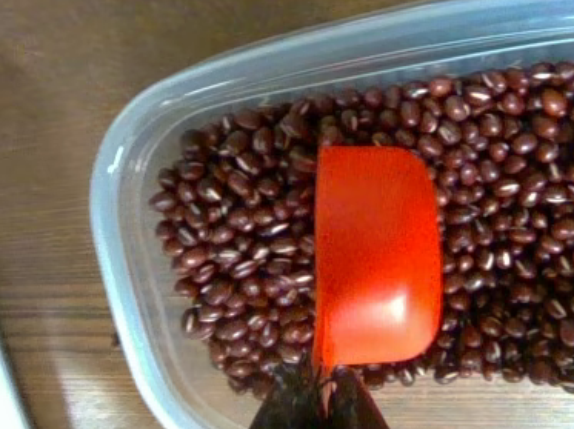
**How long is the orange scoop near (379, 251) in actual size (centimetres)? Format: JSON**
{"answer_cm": 4.8}

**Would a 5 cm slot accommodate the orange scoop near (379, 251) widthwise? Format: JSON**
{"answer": true}

